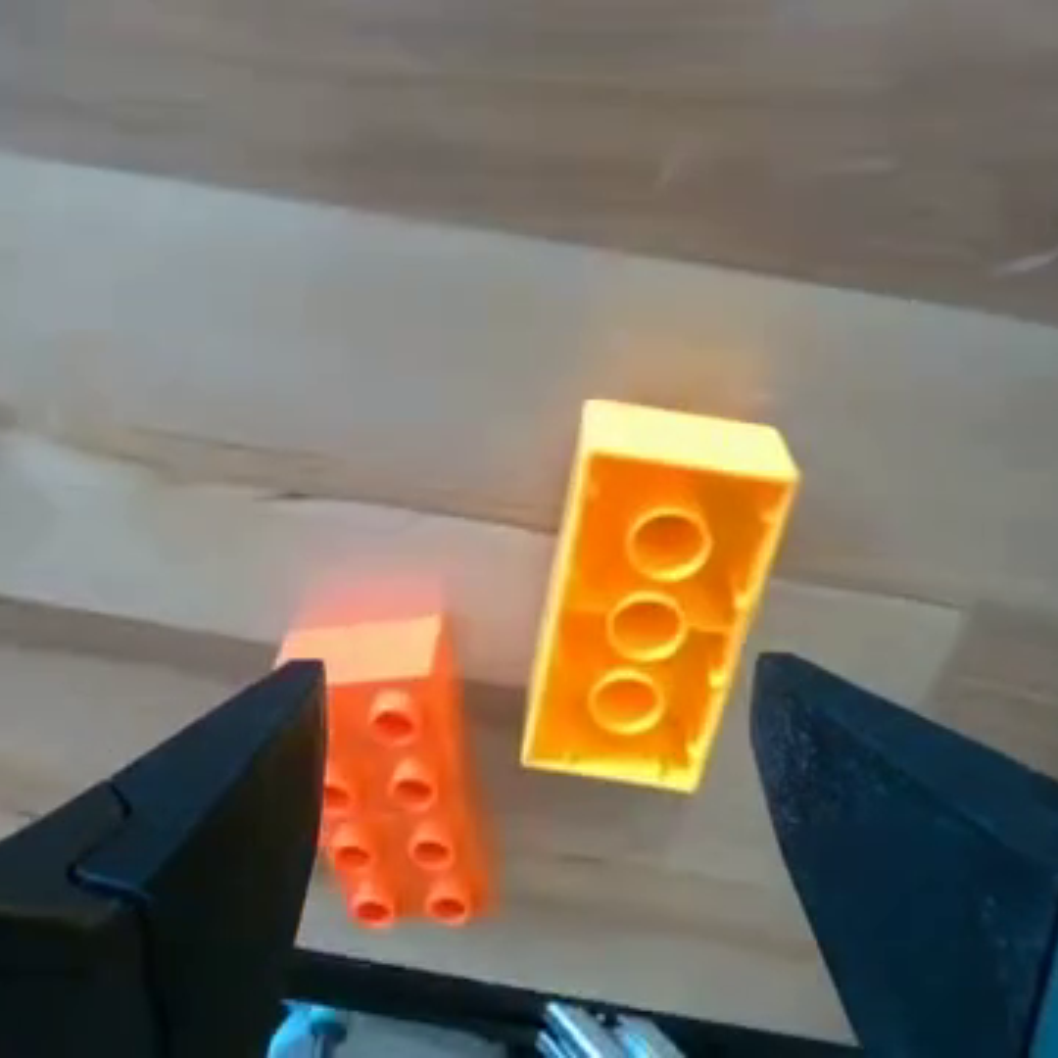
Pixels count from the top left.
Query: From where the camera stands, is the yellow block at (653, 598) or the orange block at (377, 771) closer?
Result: The yellow block is nearer the lens.
